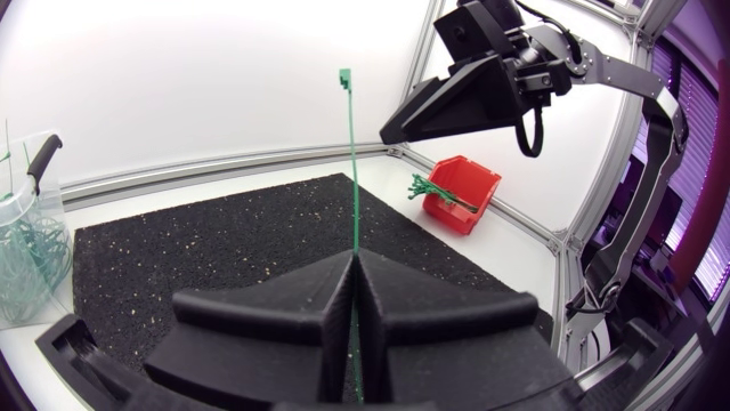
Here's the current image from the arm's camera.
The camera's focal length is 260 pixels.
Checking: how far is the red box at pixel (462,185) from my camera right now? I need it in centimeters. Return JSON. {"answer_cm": 71.1}
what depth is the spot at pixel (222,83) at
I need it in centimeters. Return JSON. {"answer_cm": 44.4}
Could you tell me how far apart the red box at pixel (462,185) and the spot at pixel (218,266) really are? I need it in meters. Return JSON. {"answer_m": 0.655}
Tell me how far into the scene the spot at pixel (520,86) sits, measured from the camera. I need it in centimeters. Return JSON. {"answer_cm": 13.6}
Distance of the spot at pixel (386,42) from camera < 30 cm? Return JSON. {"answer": false}
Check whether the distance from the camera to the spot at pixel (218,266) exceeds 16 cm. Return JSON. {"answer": true}
